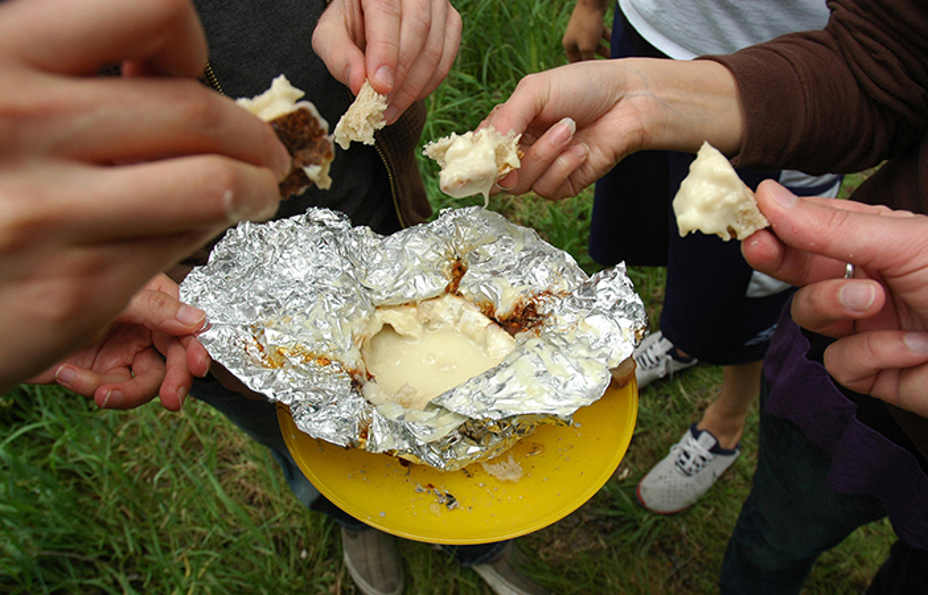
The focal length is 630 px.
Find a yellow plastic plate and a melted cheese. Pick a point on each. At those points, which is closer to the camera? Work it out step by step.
Yellow plastic plate: at (471, 487), depth ≈ 39.7 cm
Melted cheese: at (428, 349), depth ≈ 44.2 cm
Compare the depths: 39.7 < 44.2
Closer: yellow plastic plate
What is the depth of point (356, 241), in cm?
44.7
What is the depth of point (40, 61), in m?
0.19
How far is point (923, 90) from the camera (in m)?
0.37
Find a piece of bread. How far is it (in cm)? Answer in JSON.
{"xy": [296, 135], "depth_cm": 30.3}
